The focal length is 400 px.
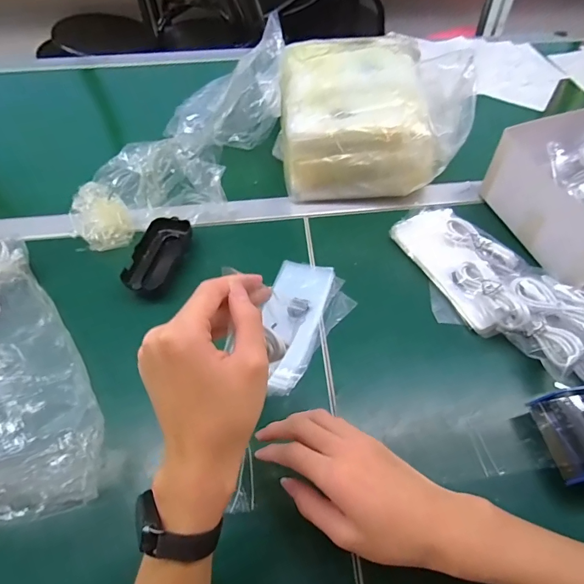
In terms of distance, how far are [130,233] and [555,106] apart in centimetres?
71.9

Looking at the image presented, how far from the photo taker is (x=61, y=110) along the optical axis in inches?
85.30

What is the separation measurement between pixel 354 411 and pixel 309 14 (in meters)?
1.581

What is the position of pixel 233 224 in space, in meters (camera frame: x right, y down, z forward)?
(-0.076, -0.088, 0.555)

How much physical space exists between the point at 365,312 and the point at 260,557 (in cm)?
26.3

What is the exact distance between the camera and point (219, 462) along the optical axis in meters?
0.241

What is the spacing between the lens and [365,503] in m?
0.254

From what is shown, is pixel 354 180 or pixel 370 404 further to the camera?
pixel 354 180

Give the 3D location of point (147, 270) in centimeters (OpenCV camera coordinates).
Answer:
(-16.7, -2.2, 48.8)

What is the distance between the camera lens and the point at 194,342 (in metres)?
0.235

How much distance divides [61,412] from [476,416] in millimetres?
406

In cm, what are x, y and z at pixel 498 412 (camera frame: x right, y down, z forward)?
(20.5, 12.0, 37.7)

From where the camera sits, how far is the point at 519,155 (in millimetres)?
483

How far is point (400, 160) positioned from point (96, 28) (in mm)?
1273

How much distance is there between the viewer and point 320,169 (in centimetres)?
52.8

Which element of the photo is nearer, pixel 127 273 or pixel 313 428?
pixel 313 428

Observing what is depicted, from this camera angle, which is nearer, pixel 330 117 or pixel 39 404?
pixel 39 404

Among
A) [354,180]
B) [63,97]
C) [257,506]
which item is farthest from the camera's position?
[63,97]

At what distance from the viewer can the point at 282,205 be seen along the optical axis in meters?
0.571

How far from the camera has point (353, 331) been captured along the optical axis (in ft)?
1.441

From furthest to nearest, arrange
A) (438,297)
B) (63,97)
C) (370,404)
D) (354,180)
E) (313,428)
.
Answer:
(63,97)
(354,180)
(438,297)
(370,404)
(313,428)

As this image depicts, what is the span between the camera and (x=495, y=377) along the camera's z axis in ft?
1.323

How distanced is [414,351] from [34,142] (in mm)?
2406
